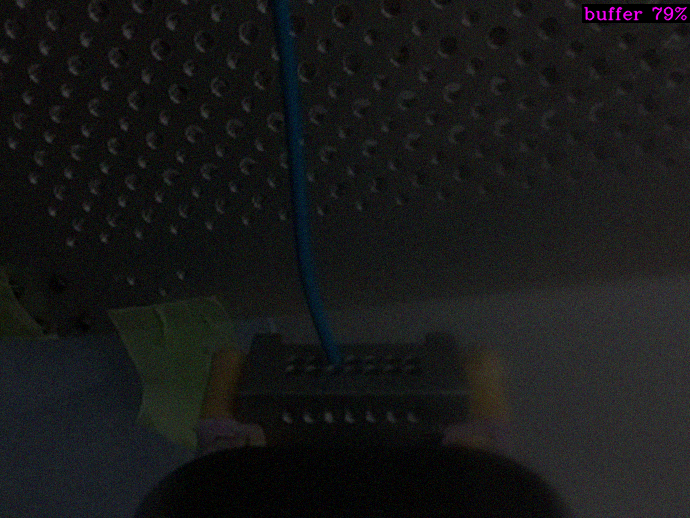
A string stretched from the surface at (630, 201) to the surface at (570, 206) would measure 0.027 metres.
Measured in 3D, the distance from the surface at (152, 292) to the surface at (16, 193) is 0.085 metres.
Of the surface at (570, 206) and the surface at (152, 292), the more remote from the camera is the surface at (152, 292).
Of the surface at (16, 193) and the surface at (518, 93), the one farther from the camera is the surface at (16, 193).
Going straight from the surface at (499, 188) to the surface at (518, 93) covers 0.047 metres.
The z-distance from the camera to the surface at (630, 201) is 0.308 metres.
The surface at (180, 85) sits 0.291 metres from the camera.
